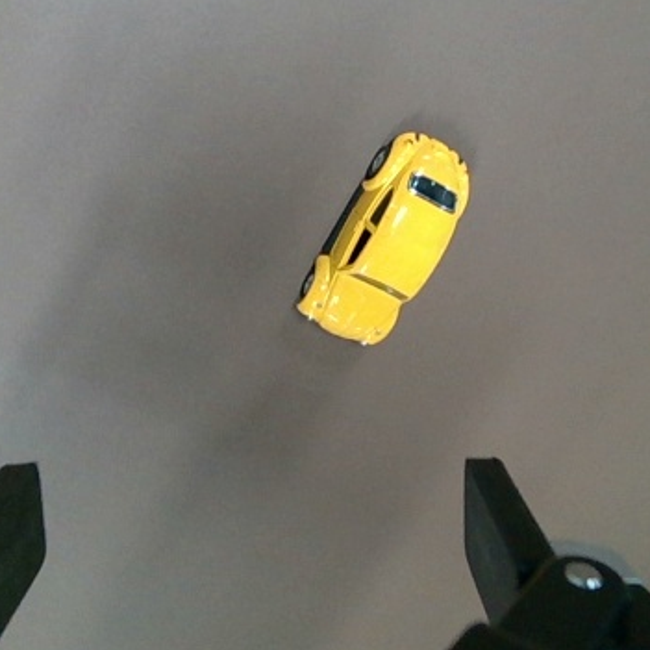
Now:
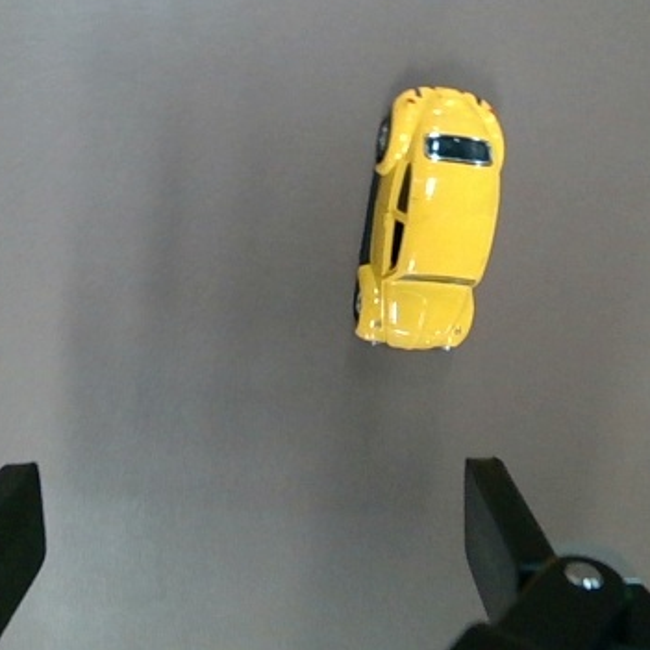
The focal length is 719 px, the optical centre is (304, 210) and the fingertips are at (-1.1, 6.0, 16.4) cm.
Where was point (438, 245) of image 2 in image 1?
[391, 260]
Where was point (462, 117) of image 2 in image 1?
[443, 168]
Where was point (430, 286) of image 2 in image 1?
[372, 289]
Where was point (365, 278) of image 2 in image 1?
[322, 266]
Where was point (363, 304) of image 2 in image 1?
[313, 286]
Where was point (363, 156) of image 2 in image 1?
[356, 169]
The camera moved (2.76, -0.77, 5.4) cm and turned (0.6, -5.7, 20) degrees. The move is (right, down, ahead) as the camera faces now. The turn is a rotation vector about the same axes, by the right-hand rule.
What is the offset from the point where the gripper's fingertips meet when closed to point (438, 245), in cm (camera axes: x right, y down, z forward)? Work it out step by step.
In image 1: (391, 260)
Lens distortion: small
Without the rotation = (391, 260) rotated by (-0.6, 5.7, -20) degrees = (477, 222)
Shift in x = 477 - 438 = 39 px
Pixels from centre = 477 - 304 = 173 px
Depth = (focal length · move right - pixels from centre · move ahead) / shift = (719 · 2.76 - 173 · 5.4) / 39 = (1984.44 - 934.2) / 39 = 1050.24 / 39 = 26.9 cm
Right of the camera = (x - centre x) · depth / focal length = (438 - 304) · 26.9 / 719 = 5.0 cm
Down from the camera = (y - centre y) · depth / focal length = (245 - 210) · 26.9 / 719 = 1.3 cm
From the fingertips = (right, down, depth) - fingertips = (5.0, 1.3, 26.9) - (-1.1, 6.0, 16.4) = (6.1, -4.7, 10.5) cm
Between the fingers? no
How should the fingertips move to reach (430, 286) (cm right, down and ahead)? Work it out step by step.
In image 1: (372, 289)
Lens distortion: small
Without the rotation = (372, 289) rotated by (-0.6, 5.7, -20) degrees = (469, 257)
Shift in x = 469 - 430 = 39 px
Pixels from centre = 469 - 304 = 165 px
Depth = (focal length · move right - pixels from centre · move ahead) / shift = (719 · 2.76 - 165 · 5.4) / 39 = (1984.44 - 891) / 39 = 1093.44 / 39 = 28.0 cm
Right of the camera = (x - centre x) · depth / focal length = (430 - 304) · 28.0 / 719 = 4.9 cm
Down from the camera = (y - centre y) · depth / focal length = (286 - 210) · 28.0 / 719 = 3.0 cm
From the fingertips = (right, down, depth) - fingertips = (4.9, 3.0, 28.0) - (-1.1, 6.0, 16.4) = (6.0, -3.0, 11.6) cm
Between the fingers? no
